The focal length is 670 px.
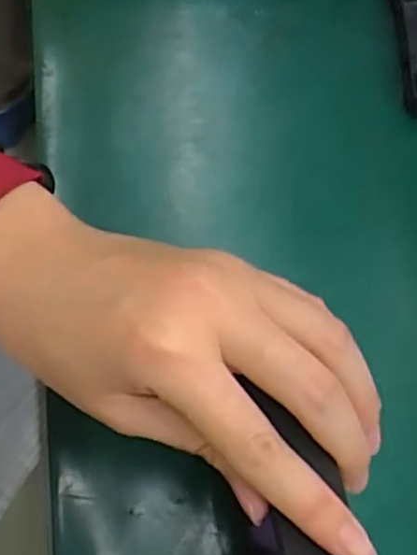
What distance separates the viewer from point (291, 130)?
375mm

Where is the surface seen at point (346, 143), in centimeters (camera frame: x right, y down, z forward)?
(7.5, -7.2, 37.5)

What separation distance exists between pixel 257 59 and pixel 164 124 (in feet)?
0.220

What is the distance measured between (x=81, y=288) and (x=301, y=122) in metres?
0.201

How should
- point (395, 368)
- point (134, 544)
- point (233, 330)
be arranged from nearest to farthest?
point (233, 330)
point (134, 544)
point (395, 368)

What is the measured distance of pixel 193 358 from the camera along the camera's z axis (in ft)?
0.650

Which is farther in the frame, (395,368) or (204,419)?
(395,368)

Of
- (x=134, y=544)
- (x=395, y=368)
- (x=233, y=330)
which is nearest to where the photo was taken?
(x=233, y=330)

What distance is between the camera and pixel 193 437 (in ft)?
0.724

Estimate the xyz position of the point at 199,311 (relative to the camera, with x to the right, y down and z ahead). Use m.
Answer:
(-0.003, 0.010, 0.203)

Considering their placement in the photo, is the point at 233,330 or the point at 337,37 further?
the point at 337,37

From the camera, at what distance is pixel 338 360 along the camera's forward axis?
0.214 meters

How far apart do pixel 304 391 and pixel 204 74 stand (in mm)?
238

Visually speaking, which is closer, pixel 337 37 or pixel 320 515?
pixel 320 515

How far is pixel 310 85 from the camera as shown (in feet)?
1.259

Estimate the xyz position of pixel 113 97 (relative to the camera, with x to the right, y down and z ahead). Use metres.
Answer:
(-0.053, -0.099, 0.378)

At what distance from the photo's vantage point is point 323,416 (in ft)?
0.667

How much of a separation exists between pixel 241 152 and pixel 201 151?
22 millimetres

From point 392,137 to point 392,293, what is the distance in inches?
3.36

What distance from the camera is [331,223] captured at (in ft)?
1.209

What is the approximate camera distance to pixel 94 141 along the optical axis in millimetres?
364

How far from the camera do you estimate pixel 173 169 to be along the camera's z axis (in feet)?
1.186

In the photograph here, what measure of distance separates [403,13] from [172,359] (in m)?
0.290
